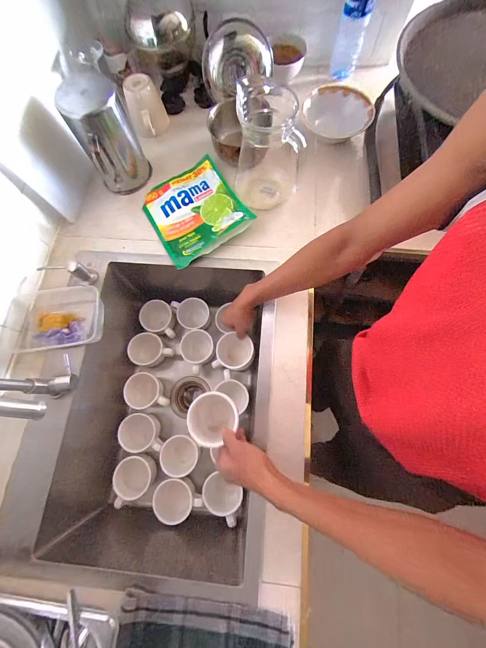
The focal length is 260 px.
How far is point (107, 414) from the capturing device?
714mm

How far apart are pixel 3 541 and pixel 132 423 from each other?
0.921 ft

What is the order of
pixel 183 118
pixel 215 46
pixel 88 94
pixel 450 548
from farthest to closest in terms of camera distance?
1. pixel 183 118
2. pixel 215 46
3. pixel 88 94
4. pixel 450 548

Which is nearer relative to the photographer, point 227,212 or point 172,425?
point 227,212

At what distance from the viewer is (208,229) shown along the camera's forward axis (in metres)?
0.598

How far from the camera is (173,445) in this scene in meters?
0.669

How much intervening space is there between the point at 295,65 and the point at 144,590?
3.823ft

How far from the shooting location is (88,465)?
64.4cm

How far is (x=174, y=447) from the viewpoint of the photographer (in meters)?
0.668

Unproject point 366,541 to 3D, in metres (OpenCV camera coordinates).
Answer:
(0.131, 0.232, 0.279)

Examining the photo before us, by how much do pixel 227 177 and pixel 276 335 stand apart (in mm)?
451

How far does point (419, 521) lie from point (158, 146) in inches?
34.84

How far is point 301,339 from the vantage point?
1.714ft

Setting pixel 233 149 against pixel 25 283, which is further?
pixel 233 149

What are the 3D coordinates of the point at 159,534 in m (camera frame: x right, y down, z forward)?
(-0.173, 0.437, 0.543)

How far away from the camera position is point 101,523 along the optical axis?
0.542 metres

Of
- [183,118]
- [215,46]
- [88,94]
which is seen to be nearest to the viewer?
[88,94]

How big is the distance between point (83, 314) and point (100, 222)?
0.746ft

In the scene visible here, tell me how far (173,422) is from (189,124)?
2.653ft

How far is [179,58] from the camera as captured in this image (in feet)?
2.094

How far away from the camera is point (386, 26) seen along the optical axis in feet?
2.245

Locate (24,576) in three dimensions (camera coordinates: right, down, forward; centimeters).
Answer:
(-35.8, 41.3, 42.8)
